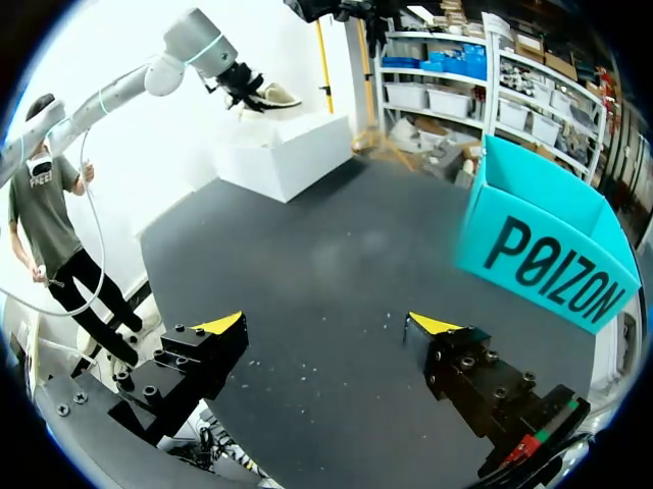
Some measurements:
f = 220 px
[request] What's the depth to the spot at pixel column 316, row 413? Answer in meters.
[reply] 0.194 meters.
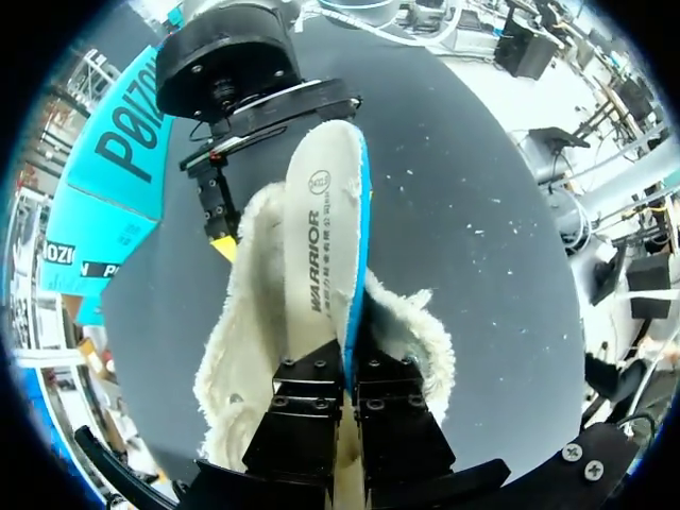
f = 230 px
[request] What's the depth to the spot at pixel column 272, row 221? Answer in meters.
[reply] 0.144 meters.
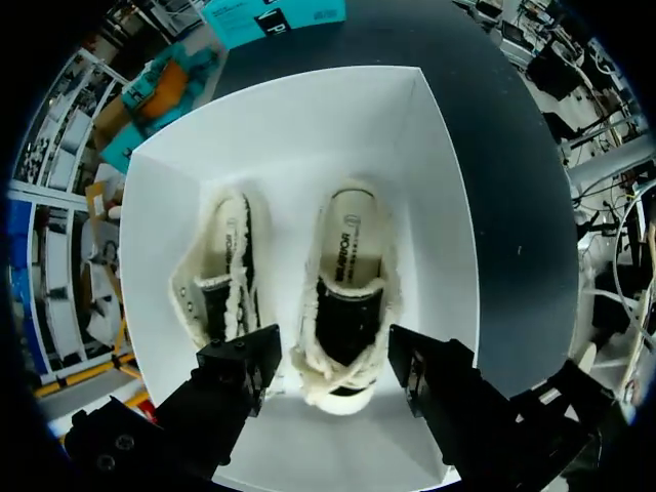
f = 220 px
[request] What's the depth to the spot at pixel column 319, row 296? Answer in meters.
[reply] 0.182 meters.
